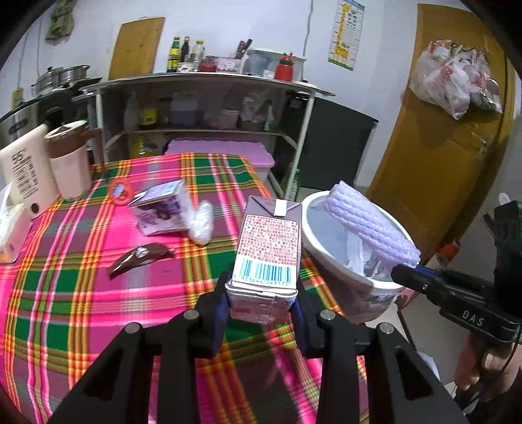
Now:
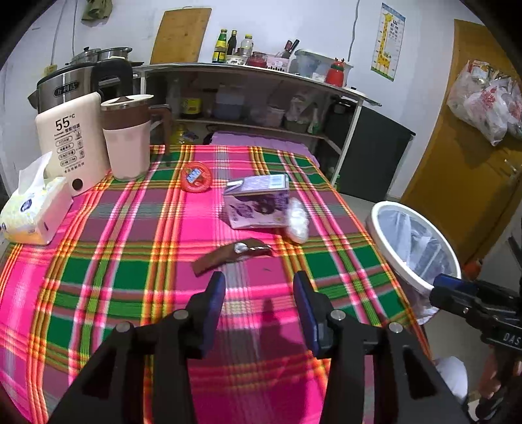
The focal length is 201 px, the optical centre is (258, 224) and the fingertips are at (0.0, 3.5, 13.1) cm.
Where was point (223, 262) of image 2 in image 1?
[130, 266]
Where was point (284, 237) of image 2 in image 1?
[189, 240]
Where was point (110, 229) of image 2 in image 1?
[56, 244]
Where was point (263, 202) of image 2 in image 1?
[159, 208]
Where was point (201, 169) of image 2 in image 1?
[124, 183]
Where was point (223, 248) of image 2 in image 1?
[127, 254]
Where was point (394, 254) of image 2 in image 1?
[318, 246]
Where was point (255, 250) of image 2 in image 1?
[154, 254]
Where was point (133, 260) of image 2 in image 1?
[69, 268]
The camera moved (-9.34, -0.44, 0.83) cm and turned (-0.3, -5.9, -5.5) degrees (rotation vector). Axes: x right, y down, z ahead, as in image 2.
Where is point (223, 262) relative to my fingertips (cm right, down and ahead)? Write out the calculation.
Same point in image 1: (130, 266)
Lens distortion: too large to triangulate
Depth by eye ≈ 20.2 cm
Right of the camera = (x - centre x) × depth / focal length = (223 - 258) × 20.2 / 201 = -3.5 cm
Down from the camera = (y - centre y) × depth / focal length = (262 - 224) × 20.2 / 201 = 3.8 cm
Offset = (right, down, depth) - fingertips = (-3.5, 3.8, 20.2) - (0.0, 3.5, 13.1) = (-3.5, 0.3, 7.1) cm
Would the fingertips close on that exact spot? no
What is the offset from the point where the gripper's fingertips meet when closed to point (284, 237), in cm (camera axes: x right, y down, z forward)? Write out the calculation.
Same point in image 1: (189, 240)
Lens distortion: small
Corrected for the turn = (189, 240) rotated by (0.3, 5.9, 5.5) degrees = (210, 233)
Shift in x = 210 - 284 = -74 px
Pixels from centre = 210 - 258 = -48 px
Depth = (focal length × move right - pixels from centre × move ahead) / shift = (201 × (-9.34) - (-48) × 0.83) / (-74) = (-1877.34 - (-39.84)) / (-74) = -1837.5 / (-74) = 24.8 cm
Right of the camera = (x - centre x) × depth / focal length = (284 - 258) × 24.8 / 201 = 3.2 cm
Down from the camera = (y - centre y) × depth / focal length = (237 - 224) × 24.8 / 201 = 1.6 cm
Offset = (right, down, depth) - fingertips = (3.2, 1.6, 24.8) - (0.0, 3.5, 13.1) = (3.2, -1.9, 11.7) cm
Would the fingertips close on that exact spot? no
